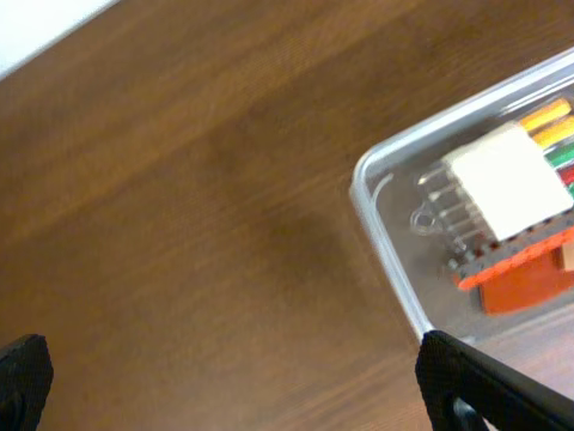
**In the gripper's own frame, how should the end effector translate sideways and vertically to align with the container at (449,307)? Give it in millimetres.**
169 millimetres right, 128 millimetres down

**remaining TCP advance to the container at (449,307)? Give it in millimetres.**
around 174 millimetres

